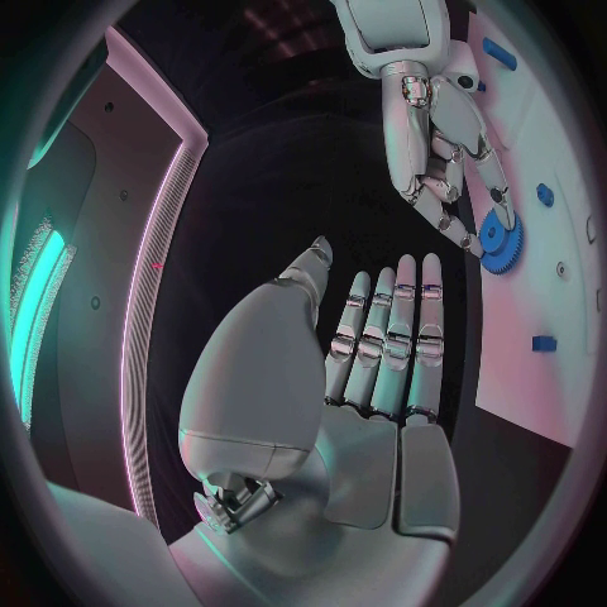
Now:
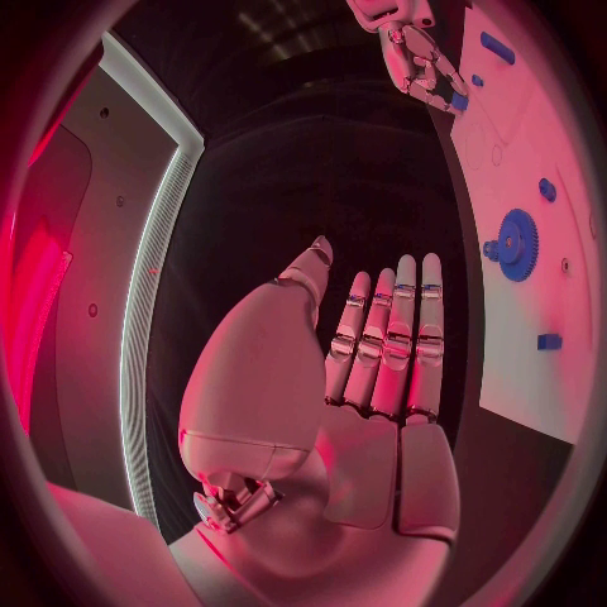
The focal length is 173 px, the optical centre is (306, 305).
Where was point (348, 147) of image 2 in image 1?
[351, 146]
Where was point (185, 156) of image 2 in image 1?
[189, 151]
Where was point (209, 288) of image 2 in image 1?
[211, 283]
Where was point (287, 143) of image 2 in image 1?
[291, 141]
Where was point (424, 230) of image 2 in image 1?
[424, 231]
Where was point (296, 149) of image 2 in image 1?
[299, 147]
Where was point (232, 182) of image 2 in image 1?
[235, 179]
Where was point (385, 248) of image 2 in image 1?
[385, 248]
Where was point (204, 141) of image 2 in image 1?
[208, 136]
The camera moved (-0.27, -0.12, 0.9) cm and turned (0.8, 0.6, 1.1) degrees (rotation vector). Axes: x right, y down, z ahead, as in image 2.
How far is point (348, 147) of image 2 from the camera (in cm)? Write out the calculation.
Same point in image 1: (351, 146)
Lens distortion: too large to triangulate
Estimated depth ~ 55.0 cm
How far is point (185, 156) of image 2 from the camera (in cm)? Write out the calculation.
Same point in image 1: (189, 151)
Lens distortion: too large to triangulate
Estimated depth ~ 104.6 cm
